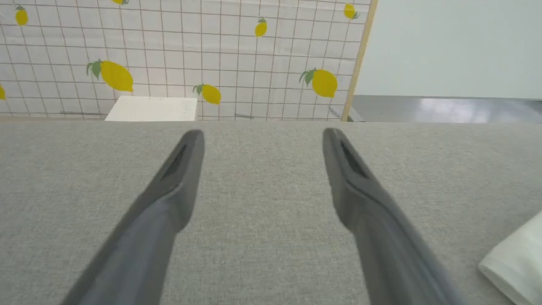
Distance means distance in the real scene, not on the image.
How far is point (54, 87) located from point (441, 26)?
1185mm

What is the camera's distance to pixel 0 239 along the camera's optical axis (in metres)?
0.202

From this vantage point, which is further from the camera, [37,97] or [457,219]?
[37,97]

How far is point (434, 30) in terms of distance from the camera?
99.5 cm

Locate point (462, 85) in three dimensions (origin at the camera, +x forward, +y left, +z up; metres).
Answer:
(1.146, -0.711, 0.251)

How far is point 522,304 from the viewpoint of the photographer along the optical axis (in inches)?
8.22

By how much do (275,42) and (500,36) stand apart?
0.841m

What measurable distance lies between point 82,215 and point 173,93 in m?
0.631

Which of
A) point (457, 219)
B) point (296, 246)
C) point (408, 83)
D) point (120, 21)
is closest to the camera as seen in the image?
point (296, 246)

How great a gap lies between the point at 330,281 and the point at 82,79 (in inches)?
31.64

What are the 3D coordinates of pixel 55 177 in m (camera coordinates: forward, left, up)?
(0.256, 0.189, -0.022)

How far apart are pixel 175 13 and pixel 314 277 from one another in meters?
0.679

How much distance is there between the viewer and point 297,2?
2.332ft

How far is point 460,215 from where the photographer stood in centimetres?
27.1

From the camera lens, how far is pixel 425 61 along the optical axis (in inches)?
41.73

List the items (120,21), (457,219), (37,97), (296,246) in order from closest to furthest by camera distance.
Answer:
(296,246) → (457,219) → (120,21) → (37,97)

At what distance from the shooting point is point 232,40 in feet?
2.440

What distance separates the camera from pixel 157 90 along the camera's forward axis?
0.795 m

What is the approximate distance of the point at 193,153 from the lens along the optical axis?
0.099m

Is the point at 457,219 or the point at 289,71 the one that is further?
the point at 289,71

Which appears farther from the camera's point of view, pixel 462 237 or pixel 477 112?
pixel 477 112

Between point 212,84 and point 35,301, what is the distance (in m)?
0.691

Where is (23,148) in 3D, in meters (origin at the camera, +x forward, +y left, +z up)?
(0.285, 0.248, 0.003)
